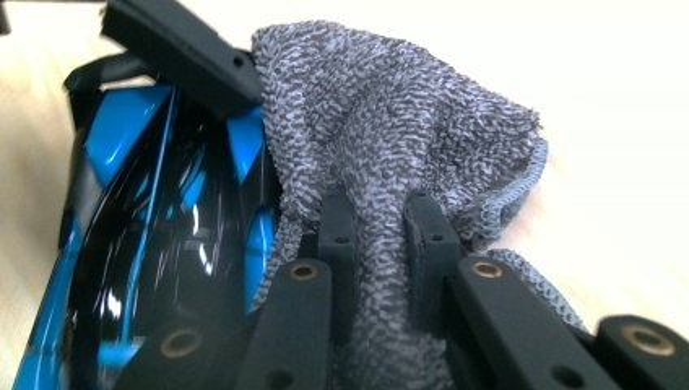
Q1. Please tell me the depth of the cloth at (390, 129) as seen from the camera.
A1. 0.087m.

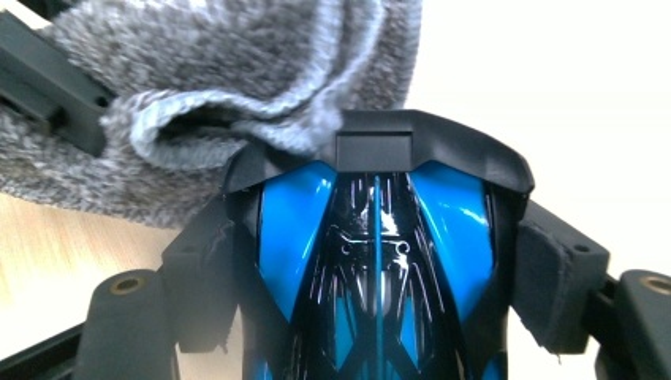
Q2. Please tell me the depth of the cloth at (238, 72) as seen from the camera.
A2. 0.087m.

